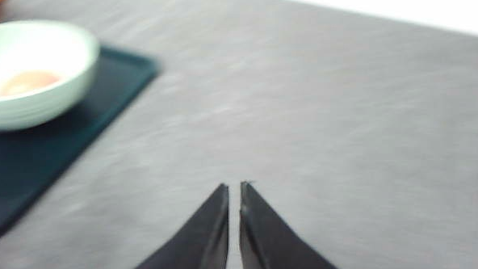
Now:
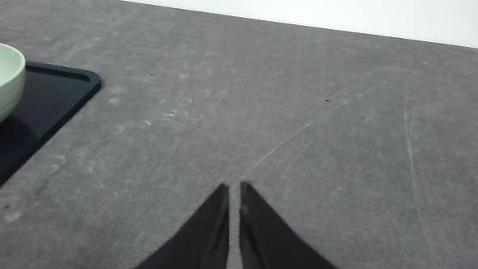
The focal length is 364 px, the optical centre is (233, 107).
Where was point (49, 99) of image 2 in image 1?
[110, 85]
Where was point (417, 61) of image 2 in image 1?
out of view
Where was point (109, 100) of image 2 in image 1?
[166, 88]
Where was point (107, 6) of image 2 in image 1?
out of view
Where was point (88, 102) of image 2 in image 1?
[145, 90]
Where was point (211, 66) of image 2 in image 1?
[265, 56]
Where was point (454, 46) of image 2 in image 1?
out of view
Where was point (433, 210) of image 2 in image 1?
out of view
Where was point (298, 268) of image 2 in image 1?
on the gripper
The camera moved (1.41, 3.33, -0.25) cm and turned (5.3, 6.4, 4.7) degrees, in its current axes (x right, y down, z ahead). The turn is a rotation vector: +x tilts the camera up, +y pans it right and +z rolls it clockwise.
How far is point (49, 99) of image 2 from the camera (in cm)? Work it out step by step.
In image 1: (110, 85)
Lens distortion: small
Without the rotation = (110, 85) rotated by (-5.3, -6.4, -4.7) degrees = (63, 131)
Parallax in y = 131 - 99 = 32 px
Pixels from centre = 131 - 107 = 24 px
Depth = (focal length * move down - pixels from centre * move ahead) / parallax = (364 * 3.33 - 24 * (-0.25)) / 32 = (1212.12 - (-6)) / 32 = 1218.12 / 32 = 38.1 cm
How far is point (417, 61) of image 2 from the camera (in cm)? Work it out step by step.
In image 1: out of view, so can't triangulate
Depth by eye ~ 60.3 cm
